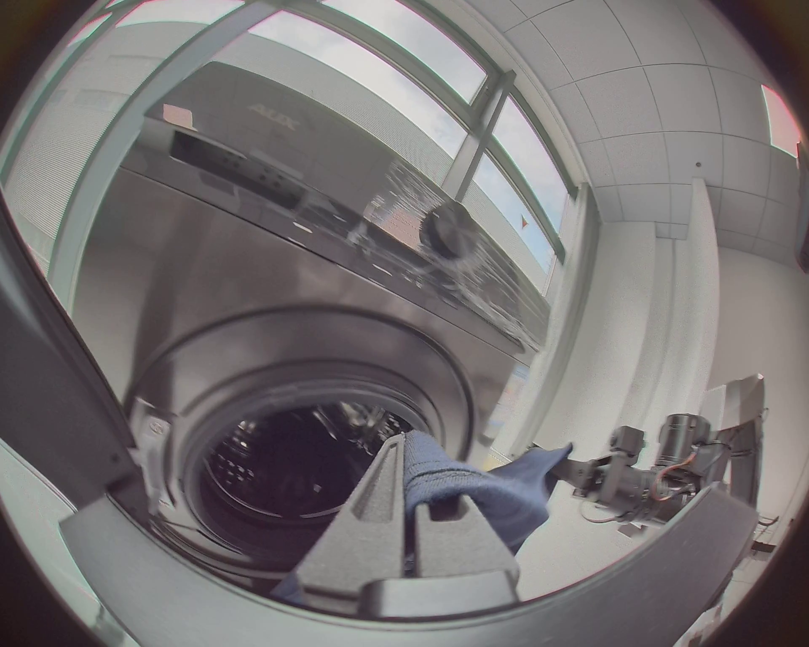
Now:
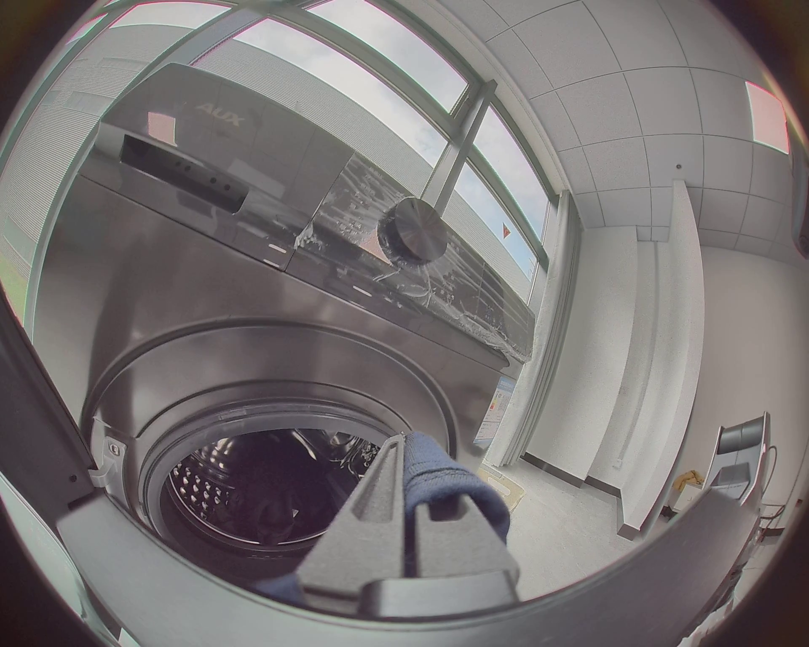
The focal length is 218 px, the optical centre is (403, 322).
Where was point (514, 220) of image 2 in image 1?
[532, 212]
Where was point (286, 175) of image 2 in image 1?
[338, 176]
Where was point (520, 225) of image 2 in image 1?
[538, 216]
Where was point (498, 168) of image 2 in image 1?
[517, 159]
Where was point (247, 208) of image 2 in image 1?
[304, 205]
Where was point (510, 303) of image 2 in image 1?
[529, 295]
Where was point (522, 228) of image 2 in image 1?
[540, 220]
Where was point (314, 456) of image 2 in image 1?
[334, 437]
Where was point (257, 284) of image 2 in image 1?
[313, 274]
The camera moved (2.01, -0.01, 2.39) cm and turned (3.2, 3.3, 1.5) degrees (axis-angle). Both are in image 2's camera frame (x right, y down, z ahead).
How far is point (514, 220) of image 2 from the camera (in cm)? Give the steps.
Match in image 1: (532, 212)
Lens distortion: too large to triangulate
Depth by eye ≈ 159.8 cm
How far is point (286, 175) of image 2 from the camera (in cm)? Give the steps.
Match in image 1: (338, 176)
Lens distortion: too large to triangulate
Depth by eye ≈ 12.0 cm
